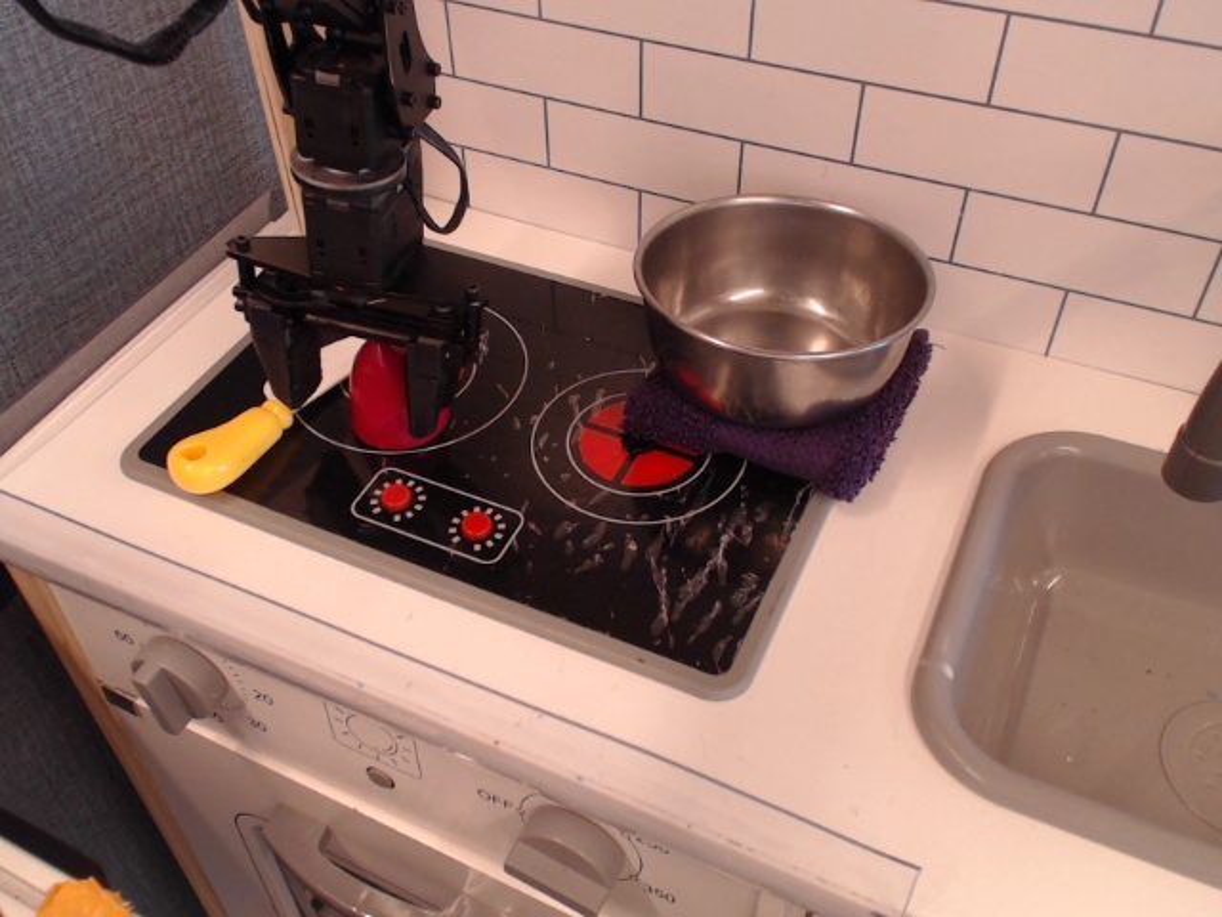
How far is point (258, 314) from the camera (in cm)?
43.9
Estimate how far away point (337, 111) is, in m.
0.381
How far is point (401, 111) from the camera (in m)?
0.385
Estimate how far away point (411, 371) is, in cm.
43.8
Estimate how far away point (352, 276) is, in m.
0.421
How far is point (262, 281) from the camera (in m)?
0.441
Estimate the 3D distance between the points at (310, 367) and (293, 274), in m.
0.057
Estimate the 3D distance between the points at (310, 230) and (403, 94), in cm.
6.3
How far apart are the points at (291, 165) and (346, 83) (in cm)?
3.9
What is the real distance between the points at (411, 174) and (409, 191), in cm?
0.6
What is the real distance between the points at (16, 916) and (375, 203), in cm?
24.3
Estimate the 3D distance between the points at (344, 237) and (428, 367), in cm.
5.6
